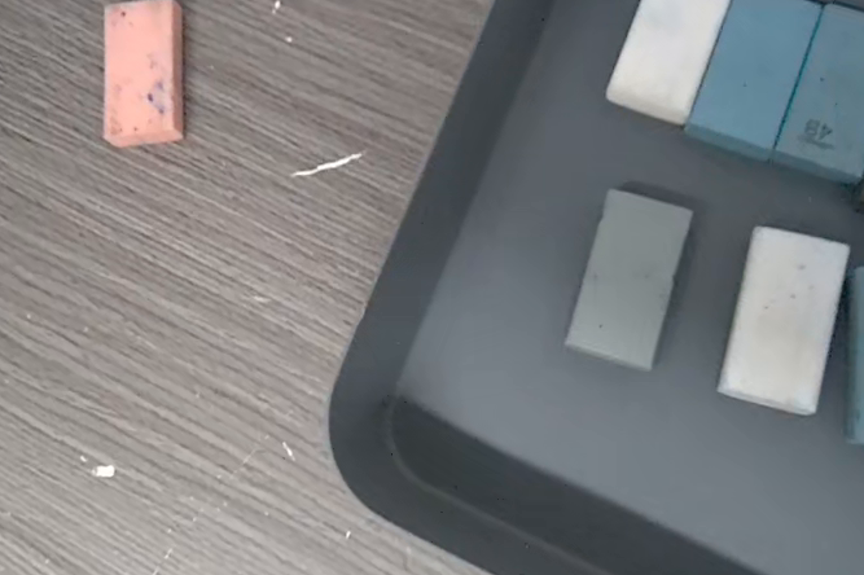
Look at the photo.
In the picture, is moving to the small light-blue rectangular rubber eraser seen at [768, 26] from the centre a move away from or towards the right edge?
towards
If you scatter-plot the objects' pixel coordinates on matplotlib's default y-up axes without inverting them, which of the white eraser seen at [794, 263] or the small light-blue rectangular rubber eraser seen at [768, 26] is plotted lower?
the small light-blue rectangular rubber eraser
